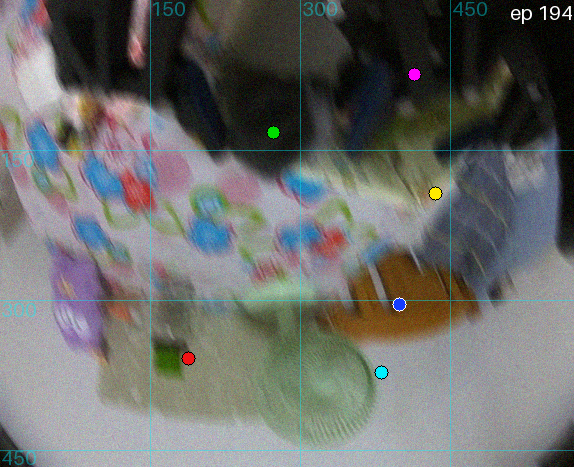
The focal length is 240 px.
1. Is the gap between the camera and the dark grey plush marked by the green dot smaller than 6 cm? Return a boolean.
False
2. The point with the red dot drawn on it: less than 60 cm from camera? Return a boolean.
True
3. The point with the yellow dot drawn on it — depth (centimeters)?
17.4 cm
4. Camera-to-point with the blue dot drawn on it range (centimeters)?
74.5 cm
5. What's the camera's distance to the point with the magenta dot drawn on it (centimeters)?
5.2 cm
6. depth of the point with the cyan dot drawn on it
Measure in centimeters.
58.2 cm
